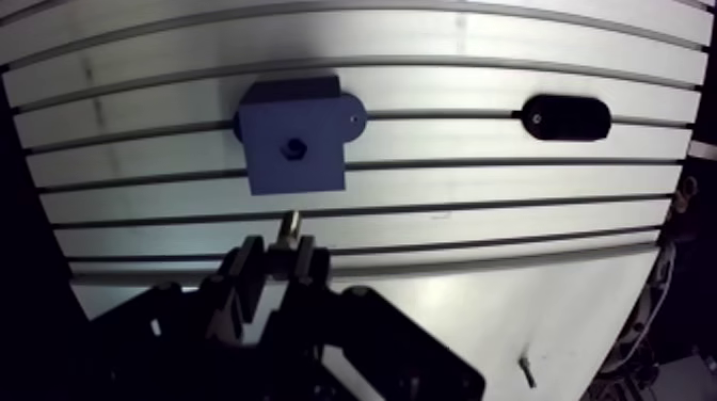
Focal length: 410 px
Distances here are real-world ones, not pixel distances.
the point at (264, 166) distance from the point at (524, 370): 48.8 cm
range to the point at (524, 370): 54.5 cm
estimated depth of the point at (595, 138): 34.8 cm
Euclidean distance the point at (644, 138) to the point at (414, 278): 32.0 cm
distance camera to the point at (506, 25): 31.7 cm
depth reading for the point at (644, 138): 37.9 cm
the point at (595, 138) ↔ the point at (574, 160) distance: 5.0 cm
closest to lens, the point at (264, 166) or the point at (414, 278): the point at (264, 166)
